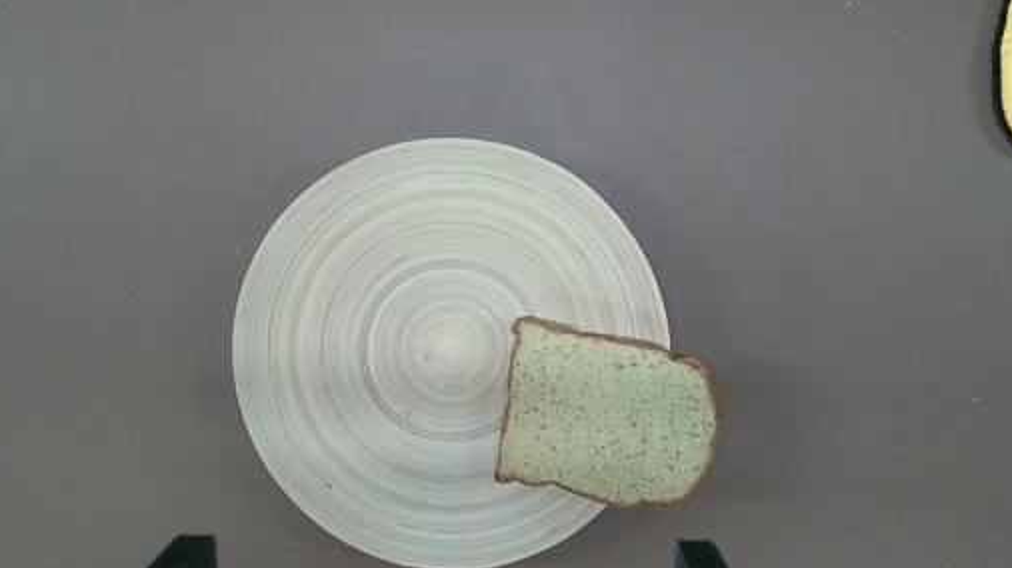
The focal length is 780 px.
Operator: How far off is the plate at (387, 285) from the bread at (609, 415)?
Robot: I get 179 millimeters.
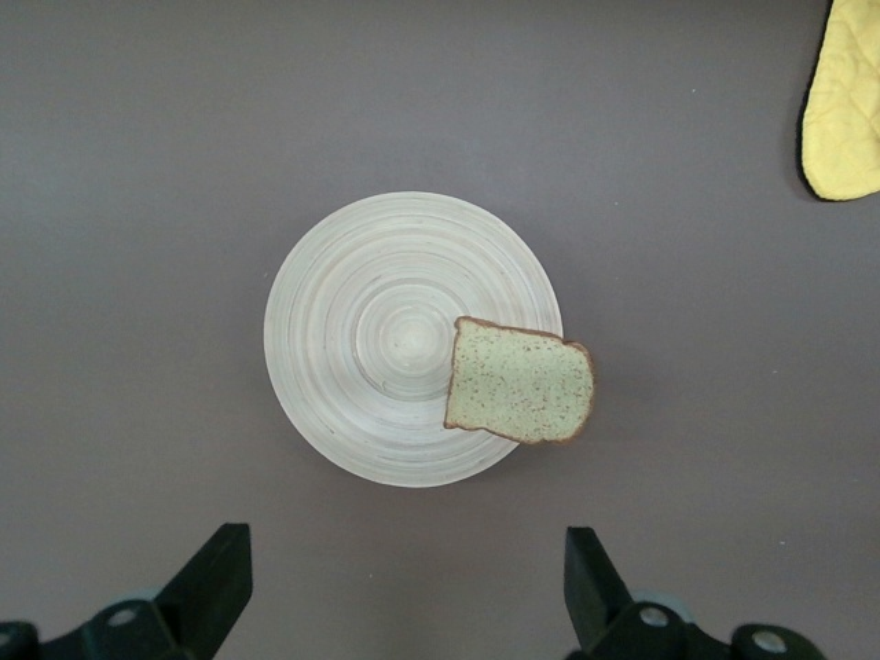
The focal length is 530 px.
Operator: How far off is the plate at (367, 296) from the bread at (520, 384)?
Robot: I get 180 millimeters.
